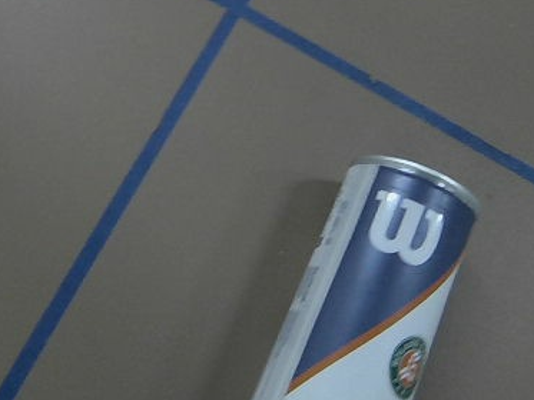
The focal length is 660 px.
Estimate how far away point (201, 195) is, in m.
0.41
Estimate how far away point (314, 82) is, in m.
0.44
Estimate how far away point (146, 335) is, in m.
0.39
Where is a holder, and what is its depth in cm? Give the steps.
Pixel: (370, 332)
Opposite edges: (294, 297), (428, 355)
Apparent size = √((428 − 294)² + (355 − 297)²) = 146 px
Real size ≈ 7.2 cm
Distance = focal length × real size / apparent size = 660 × 7.2 / 146 = 32.5 cm
